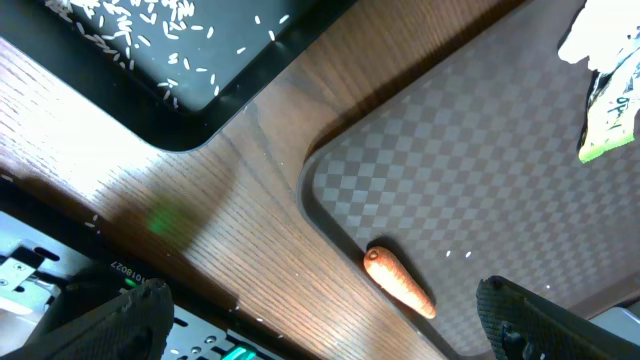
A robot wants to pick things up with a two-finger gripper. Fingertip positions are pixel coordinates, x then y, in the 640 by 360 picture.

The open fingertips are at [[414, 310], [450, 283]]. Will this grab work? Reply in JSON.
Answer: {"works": false, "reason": "off_balance"}

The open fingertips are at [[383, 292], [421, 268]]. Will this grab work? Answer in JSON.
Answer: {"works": true}

